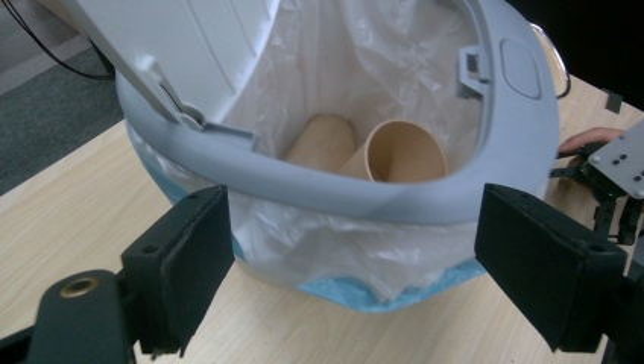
Q: Is the point at (175, 161) or is the point at (34, 20) the farther one from the camera?
A: The point at (34, 20).
Q: Is the point at (9, 108) or is the point at (360, 150) the farther one from the camera?
A: The point at (9, 108).
Q: Is the point at (615, 87) or is the point at (544, 147) the farther one from the camera?
A: The point at (615, 87).
Q: Give me the range from the camera to the point at (183, 228). (in cm)
A: Around 7.2 centimeters.
Q: What's the straight distance from the point at (175, 161) over to the point at (615, 87)? (in cm)
A: Around 180.5 centimeters.
